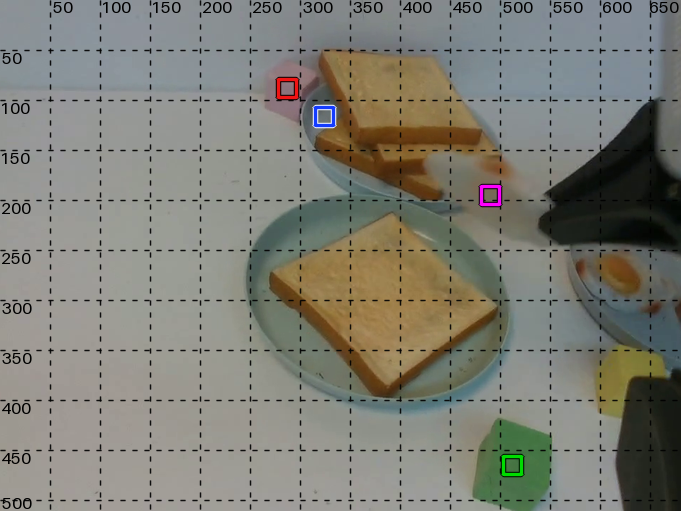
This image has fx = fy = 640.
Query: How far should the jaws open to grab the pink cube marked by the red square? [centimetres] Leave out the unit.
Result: 3.8
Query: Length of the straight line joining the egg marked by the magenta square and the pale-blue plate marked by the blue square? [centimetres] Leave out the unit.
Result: 28.5
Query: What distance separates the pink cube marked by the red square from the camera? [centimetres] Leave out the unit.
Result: 55.7
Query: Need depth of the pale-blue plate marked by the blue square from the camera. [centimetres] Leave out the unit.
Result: 57.4
